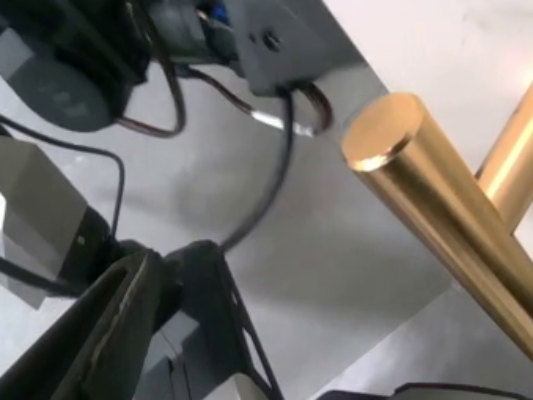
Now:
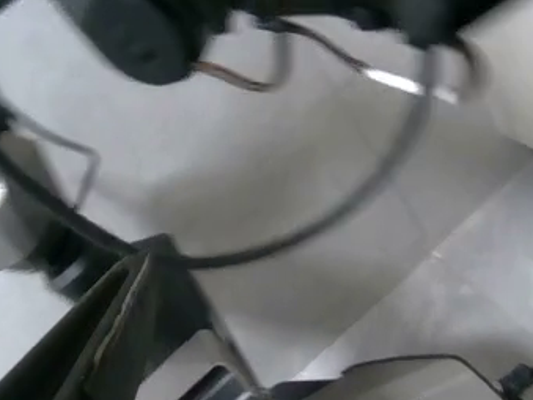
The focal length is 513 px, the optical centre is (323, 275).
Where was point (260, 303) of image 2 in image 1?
[322, 291]
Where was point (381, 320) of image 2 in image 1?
[452, 317]
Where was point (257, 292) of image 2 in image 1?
[319, 281]
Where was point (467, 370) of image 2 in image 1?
out of view
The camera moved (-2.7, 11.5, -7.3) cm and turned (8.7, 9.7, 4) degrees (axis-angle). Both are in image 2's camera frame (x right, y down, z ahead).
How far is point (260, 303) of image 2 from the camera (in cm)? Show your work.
In image 1: (322, 291)
Lens distortion: small
Without the rotation = (322, 291) rotated by (-8.7, -9.7, -4) degrees = (237, 374)
Parallax in y = 374 - 303 = 71 px
Pixels from centre = 374 - 275 = 99 px
Depth = (focal length × move down - pixels from centre × move ahead) / parallax = (513 × 11.5 - 99 × (-7.3)) / 71 = (5899.5 - (-722.7)) / 71 = 6622.2 / 71 = 93.3 cm
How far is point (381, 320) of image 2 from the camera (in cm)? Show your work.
In image 1: (452, 317)
Lens distortion: small
Without the rotation = (452, 317) rotated by (-8.7, -9.7, -4) degrees = (370, 389)
Parallax in y = 389 - 320 = 69 px
Pixels from centre = 389 - 275 = 114 px
Depth = (focal length × move down - pixels from centre × move ahead) / parallax = (513 × 11.5 - 114 × (-7.3)) / 69 = (5899.5 - (-832.2)) / 69 = 6731.7 / 69 = 97.6 cm
